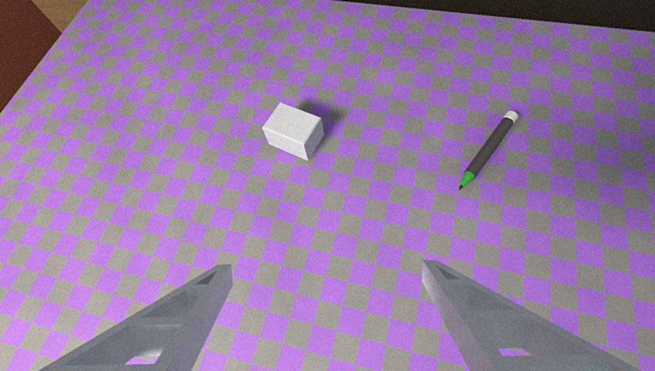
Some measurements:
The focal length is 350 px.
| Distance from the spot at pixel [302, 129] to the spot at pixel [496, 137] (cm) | 16 |
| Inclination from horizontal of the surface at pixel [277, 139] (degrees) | 90 |
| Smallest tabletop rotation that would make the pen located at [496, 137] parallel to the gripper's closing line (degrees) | 50 |
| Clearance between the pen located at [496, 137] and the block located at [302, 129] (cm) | 13 |
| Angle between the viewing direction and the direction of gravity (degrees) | 26 |
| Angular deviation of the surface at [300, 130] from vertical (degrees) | 90 |
